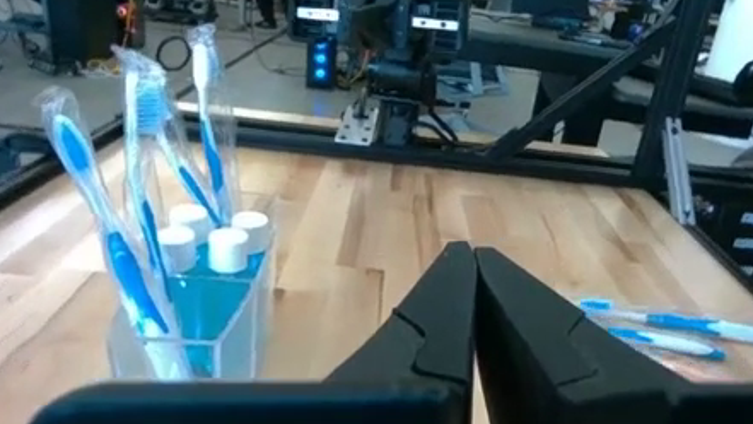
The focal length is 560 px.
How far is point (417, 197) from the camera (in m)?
0.684
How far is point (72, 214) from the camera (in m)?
0.539
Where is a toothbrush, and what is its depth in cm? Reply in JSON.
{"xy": [721, 329], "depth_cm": 48.6}
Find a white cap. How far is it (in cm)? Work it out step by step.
Pixel: (229, 240)
Edge pixels: (227, 228), (227, 272)
Apparent size = 272 - 228 = 44 px
Actual size: about 2.7 cm
Depth = focal length * actual size / apparent size = 560 * 2.7 / 44 = 34.4 cm
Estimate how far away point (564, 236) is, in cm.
63.0
